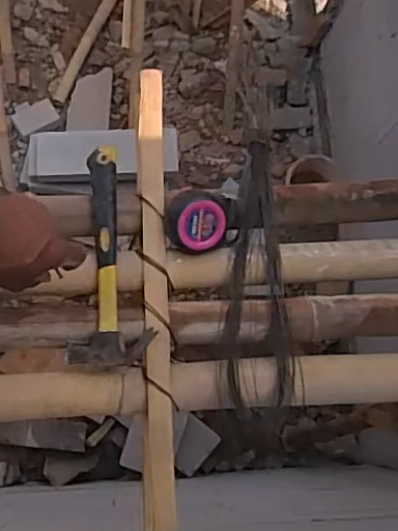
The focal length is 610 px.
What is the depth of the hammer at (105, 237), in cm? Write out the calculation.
Opposite edges: (109, 148), (87, 366)
Physical size across the line of sight ≈ 25.8 cm
Size in pixels = √((109 - 87)² + (366 - 148)²) = 219 px
Depth = focal length × physical size / size in pixels = 610 × 25.8 / 219 = 71.9 cm
